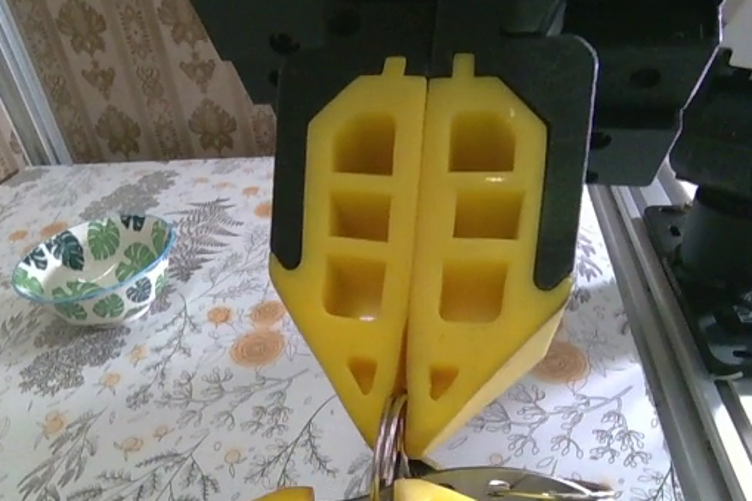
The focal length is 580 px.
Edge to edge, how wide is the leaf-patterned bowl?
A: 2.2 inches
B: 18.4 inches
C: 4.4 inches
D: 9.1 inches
C

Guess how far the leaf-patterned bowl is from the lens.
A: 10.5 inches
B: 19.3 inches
B

